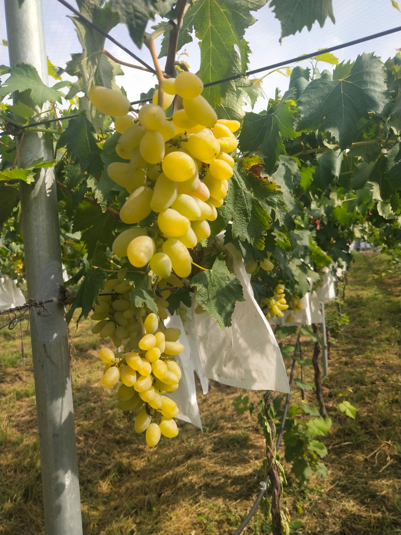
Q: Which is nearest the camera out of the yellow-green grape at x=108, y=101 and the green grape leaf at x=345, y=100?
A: The yellow-green grape.
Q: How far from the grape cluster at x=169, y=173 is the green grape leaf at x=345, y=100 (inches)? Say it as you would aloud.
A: Eighteen inches.
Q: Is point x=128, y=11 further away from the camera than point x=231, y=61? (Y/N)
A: N.
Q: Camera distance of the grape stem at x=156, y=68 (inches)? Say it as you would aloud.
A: Sixteen inches.
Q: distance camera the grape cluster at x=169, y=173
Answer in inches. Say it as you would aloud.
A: Seventeen inches.
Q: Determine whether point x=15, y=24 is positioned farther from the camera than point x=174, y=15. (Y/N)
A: Y.
